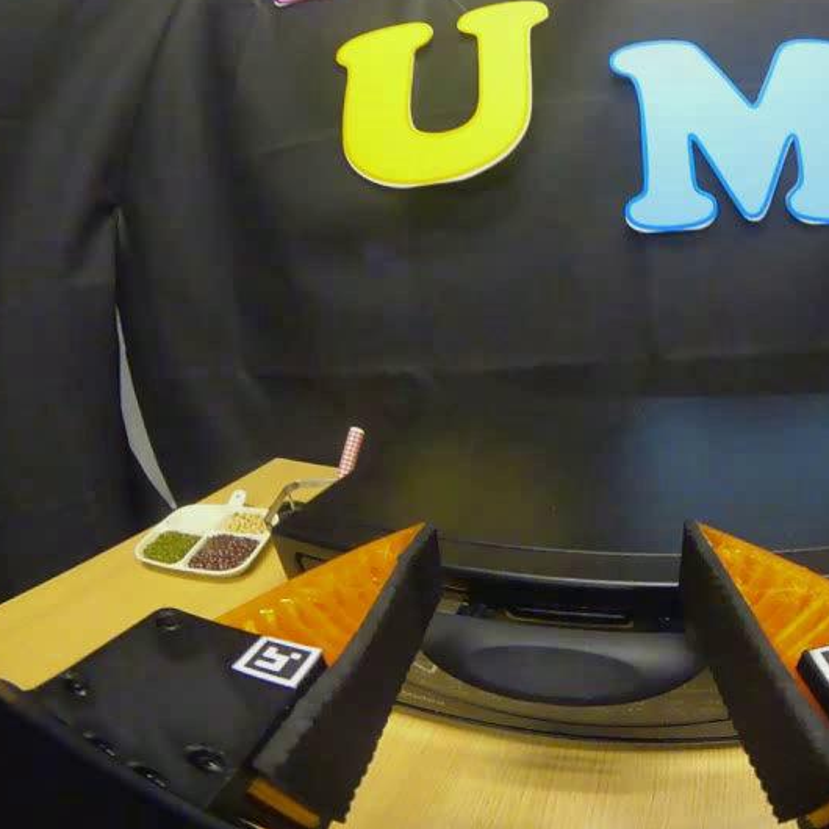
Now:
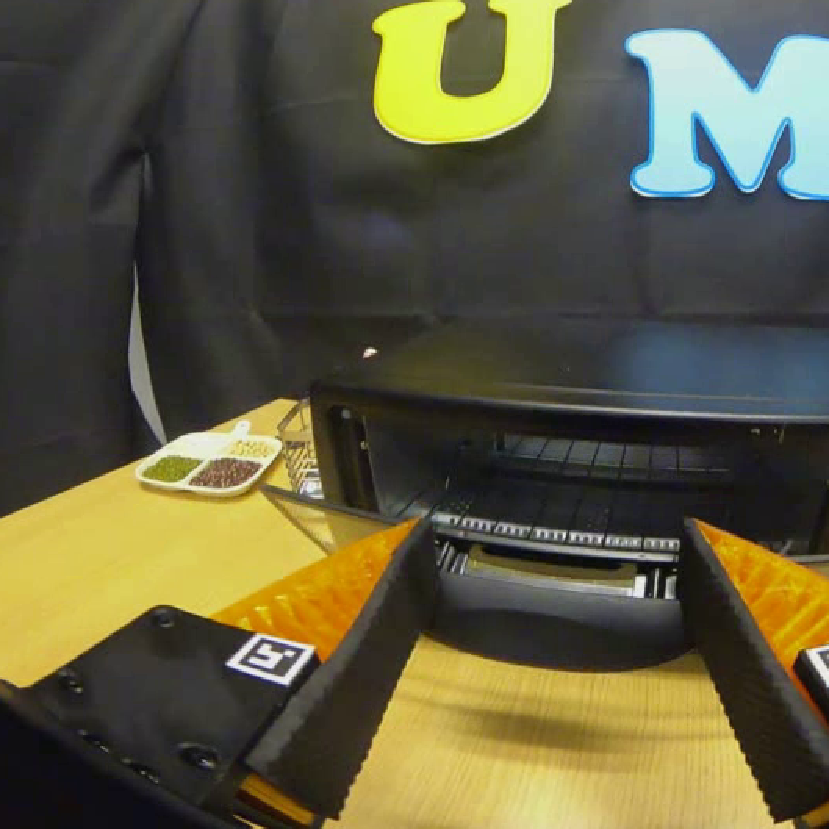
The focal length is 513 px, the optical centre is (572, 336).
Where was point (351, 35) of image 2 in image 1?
[315, 68]
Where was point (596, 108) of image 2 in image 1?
[584, 135]
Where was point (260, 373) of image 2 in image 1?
[253, 434]
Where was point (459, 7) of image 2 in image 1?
[426, 30]
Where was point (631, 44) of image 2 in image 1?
[615, 61]
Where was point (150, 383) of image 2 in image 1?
[148, 442]
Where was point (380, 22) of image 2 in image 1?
[345, 52]
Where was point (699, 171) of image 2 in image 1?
[700, 200]
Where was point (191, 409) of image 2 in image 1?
[191, 466]
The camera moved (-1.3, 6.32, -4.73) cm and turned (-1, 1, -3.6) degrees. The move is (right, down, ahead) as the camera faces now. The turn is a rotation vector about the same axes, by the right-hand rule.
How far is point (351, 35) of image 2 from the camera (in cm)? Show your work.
Match in image 1: (315, 68)
Lens distortion: too large to triangulate
Depth by eye ≈ 68.1 cm
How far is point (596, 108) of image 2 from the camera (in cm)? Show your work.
Match in image 1: (584, 135)
Lens distortion: too large to triangulate
Depth by eye ≈ 66.2 cm
